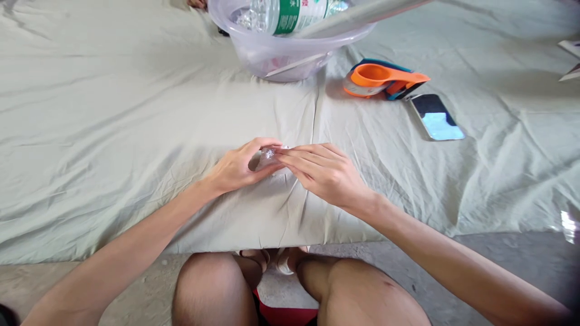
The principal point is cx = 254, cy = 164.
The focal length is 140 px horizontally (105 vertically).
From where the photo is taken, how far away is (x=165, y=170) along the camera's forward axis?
285 mm

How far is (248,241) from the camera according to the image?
24.7 centimetres

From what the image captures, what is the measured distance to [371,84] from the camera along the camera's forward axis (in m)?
0.314

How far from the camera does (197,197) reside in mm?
219

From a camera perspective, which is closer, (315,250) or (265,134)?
(265,134)

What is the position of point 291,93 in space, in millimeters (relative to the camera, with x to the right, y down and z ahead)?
(93, -234, 356)

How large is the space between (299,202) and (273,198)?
49 millimetres

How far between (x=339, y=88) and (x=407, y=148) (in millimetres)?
246

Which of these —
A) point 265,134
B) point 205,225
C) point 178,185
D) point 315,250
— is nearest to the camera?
point 205,225

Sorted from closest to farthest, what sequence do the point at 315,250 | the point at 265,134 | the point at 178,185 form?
the point at 178,185 < the point at 265,134 < the point at 315,250

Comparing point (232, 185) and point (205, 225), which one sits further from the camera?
point (205, 225)

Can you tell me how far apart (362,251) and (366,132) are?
804mm

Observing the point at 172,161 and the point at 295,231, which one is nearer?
the point at 295,231

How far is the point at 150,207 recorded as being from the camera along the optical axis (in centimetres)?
26.1

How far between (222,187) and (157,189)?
144 millimetres

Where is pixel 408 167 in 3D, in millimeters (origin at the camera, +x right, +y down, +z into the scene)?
(327, 11, 302)

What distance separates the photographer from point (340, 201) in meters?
0.192

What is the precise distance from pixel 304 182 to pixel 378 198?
99 mm

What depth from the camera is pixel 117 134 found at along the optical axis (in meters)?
0.306

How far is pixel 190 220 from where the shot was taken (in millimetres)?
255

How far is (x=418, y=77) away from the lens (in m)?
0.307

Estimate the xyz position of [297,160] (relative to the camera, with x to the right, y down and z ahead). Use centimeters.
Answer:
(5.9, -0.7, 19.2)

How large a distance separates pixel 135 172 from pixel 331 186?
0.344m
